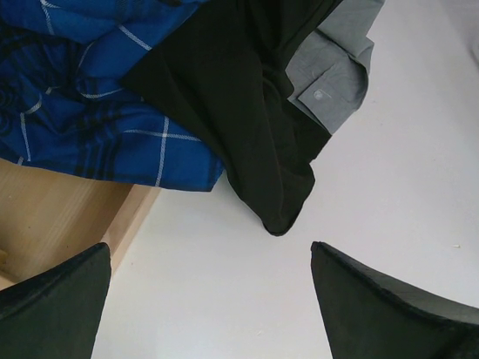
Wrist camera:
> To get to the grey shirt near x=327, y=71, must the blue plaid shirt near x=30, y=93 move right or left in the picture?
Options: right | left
right
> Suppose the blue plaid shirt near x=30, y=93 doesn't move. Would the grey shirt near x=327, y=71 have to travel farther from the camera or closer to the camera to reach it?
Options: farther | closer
closer
